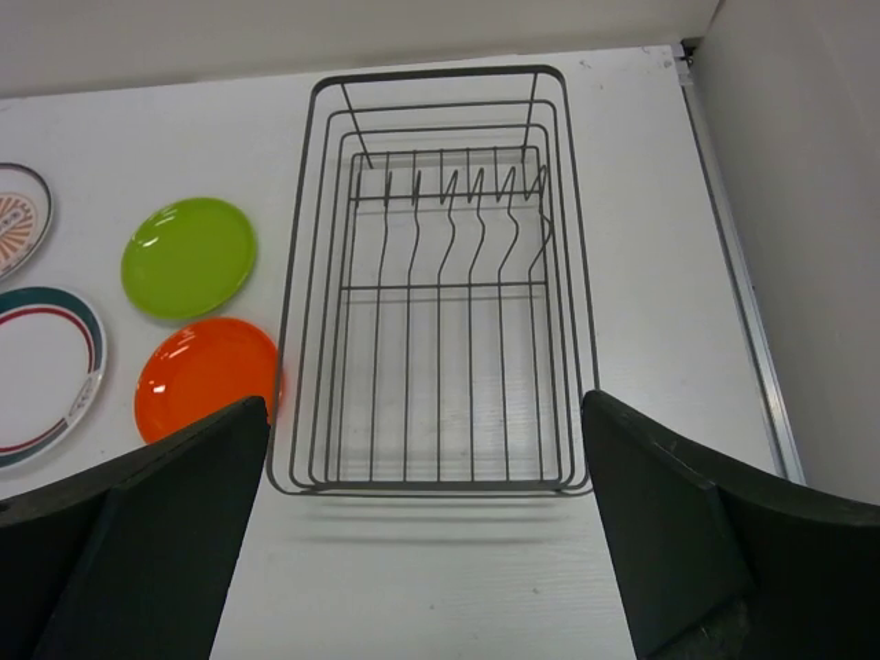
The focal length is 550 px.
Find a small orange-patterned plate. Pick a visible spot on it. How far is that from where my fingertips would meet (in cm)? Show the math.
Where the fingertips would meet: at (423, 404), depth: about 14.9 cm
Small orange-patterned plate: at (215, 363), depth: about 54.6 cm
Ahead = object depth - fingertip depth = 54.6 - 14.9 = 39.7 cm
Right of the fingertips: about -22.4 cm
Down from the fingertips: about 1.1 cm
Total distance = sqrt(ahead^2 + right^2 + down^2) = sqrt(39.7^2 + (-22.4)^2 + 1.1^2) = 45.6 cm
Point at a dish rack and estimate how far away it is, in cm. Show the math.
Pixel: (437, 333)
Edge pixels: (286, 281), (587, 281)
Size in pixels = 587 - 286 = 301 px
Real size: about 31.6 cm
Depth = focal length * real size / size in pixels = 550 * 31.6 / 301 = 57.7 cm
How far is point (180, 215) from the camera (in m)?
0.61
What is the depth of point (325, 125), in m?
0.66
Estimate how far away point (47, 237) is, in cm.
62.8
